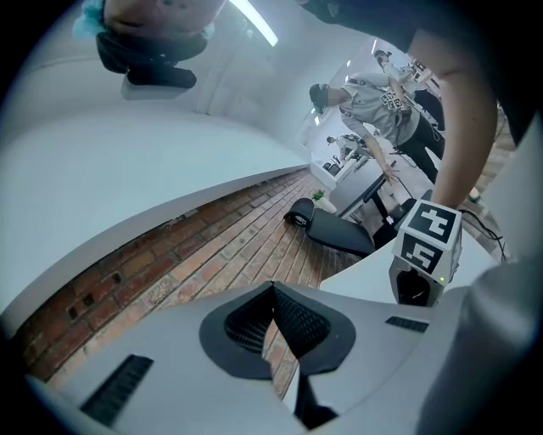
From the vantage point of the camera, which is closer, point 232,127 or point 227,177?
point 227,177

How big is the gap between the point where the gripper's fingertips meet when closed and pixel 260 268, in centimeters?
43.8

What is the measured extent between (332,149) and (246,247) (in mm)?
4697

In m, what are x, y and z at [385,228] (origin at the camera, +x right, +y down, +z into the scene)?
(0.904, 0.080, 0.819)

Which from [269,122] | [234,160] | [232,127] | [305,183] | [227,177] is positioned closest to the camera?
[227,177]

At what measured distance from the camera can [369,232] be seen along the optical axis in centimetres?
163.8

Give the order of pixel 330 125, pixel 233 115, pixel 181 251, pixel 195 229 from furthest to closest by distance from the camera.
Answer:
pixel 330 125, pixel 233 115, pixel 195 229, pixel 181 251

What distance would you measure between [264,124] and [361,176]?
8.213ft

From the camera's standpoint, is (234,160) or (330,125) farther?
(330,125)

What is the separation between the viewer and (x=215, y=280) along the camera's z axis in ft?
1.28

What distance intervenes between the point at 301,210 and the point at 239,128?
5.173ft

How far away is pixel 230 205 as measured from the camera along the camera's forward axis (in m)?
0.67

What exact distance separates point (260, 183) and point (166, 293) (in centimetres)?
93.6

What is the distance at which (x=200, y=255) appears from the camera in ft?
1.37

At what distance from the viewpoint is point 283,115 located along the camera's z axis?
2.42 meters

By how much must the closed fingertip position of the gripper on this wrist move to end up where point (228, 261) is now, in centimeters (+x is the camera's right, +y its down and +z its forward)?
(-17.2, 10.9, 35.3)

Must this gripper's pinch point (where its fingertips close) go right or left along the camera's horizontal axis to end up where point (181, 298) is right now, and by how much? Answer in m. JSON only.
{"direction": "left", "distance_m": 0.274}

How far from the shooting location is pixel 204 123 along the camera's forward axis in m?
1.00

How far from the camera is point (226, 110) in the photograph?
5.703ft

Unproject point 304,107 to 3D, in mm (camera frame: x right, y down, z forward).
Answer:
(710, -2433, 2234)

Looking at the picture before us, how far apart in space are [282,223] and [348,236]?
41.7 centimetres

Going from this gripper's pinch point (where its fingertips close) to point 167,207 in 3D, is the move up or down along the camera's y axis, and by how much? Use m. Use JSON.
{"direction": "up", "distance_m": 0.089}

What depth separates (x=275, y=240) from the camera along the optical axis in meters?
0.67

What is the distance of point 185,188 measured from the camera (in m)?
0.40

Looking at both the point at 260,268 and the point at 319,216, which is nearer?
the point at 260,268

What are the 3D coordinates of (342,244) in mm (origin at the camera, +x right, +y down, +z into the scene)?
(370, 133, 615)

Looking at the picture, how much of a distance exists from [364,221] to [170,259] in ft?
8.21
